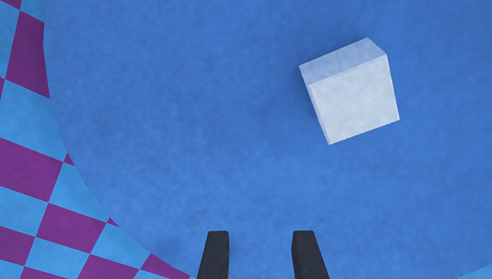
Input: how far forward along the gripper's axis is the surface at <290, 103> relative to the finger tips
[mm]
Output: 38
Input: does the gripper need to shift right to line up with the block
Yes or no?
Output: yes
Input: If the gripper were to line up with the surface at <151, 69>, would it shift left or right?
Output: left
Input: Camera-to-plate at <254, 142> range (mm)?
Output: 144
